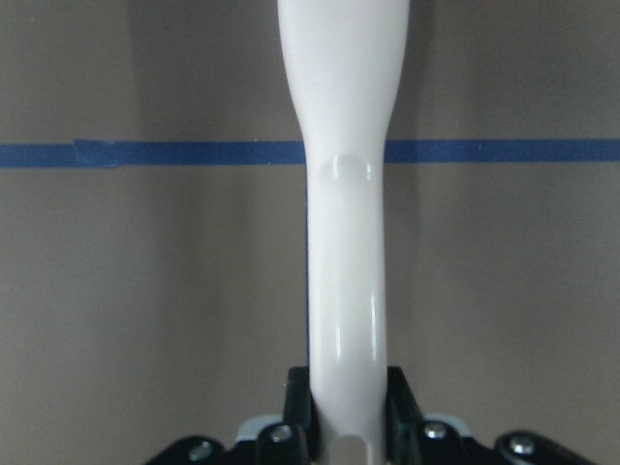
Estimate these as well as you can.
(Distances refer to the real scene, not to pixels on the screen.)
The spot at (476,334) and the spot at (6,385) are 22.5 cm apart.
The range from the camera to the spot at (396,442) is 13.0 cm.
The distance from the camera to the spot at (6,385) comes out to 21.1 cm.
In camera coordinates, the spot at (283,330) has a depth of 21.0 cm.
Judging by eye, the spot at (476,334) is 21.5 cm from the camera.
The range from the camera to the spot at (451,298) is 21.0 cm.
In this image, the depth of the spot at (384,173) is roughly 19.4 cm.
